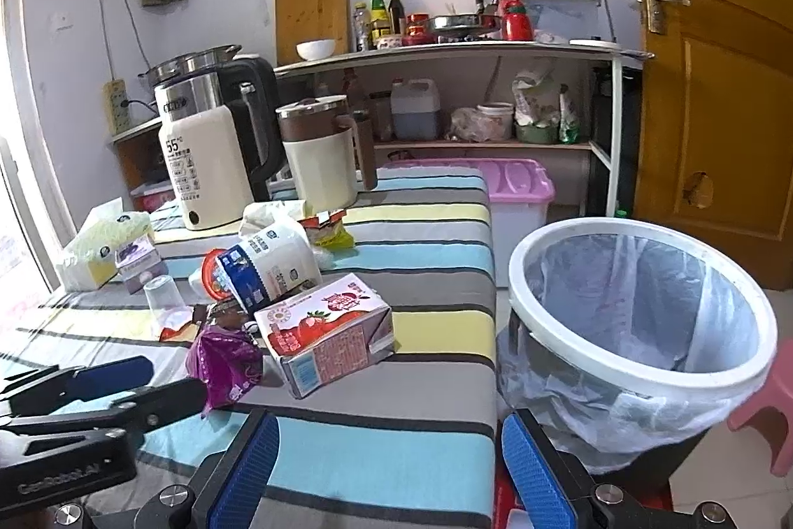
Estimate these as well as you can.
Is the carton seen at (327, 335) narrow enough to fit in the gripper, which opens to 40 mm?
Nope.

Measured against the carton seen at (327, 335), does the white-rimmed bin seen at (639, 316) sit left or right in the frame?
Right.

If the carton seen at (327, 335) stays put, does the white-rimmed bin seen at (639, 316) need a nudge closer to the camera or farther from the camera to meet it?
Closer.

